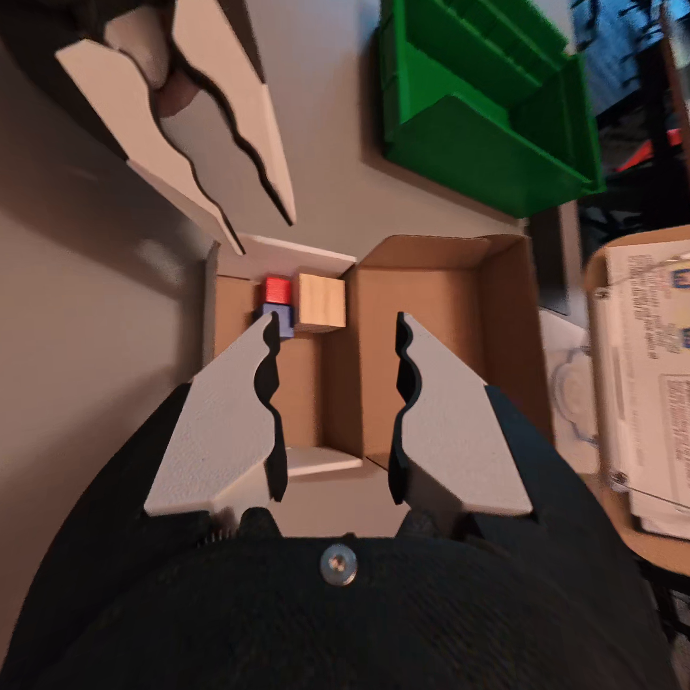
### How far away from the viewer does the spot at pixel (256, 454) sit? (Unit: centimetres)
Somewhere near 7.1 cm.

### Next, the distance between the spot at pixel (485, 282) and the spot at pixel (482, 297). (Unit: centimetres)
Around 1.2 cm, point to point.

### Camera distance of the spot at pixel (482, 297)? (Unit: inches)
10.3 in.

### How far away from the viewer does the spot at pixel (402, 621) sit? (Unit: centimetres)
Estimated at 4.4 cm.

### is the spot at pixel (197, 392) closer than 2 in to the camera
No

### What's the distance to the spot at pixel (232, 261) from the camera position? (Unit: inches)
9.0 in.

